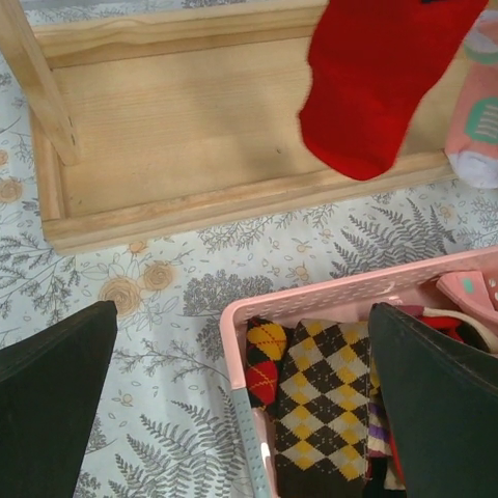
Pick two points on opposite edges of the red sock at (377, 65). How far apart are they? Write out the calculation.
Real size ≈ 7.4 cm
Edges: (315, 29), (425, 93)
Size in the image = √((425 − 315)² + (93 − 29)²) = 127 px
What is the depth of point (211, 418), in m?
0.397
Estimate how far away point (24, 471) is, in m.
0.088
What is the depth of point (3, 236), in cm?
43.0
